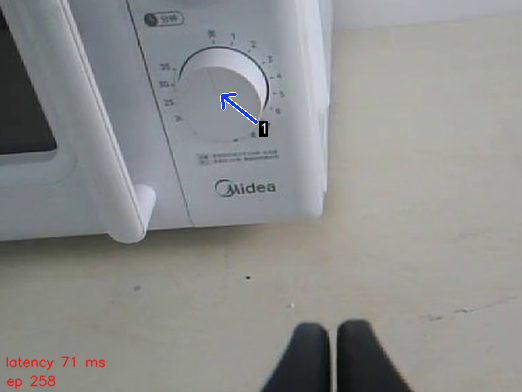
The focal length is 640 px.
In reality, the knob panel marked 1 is 1.8 inches wide.
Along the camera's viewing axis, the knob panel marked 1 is 12.9 inches out.
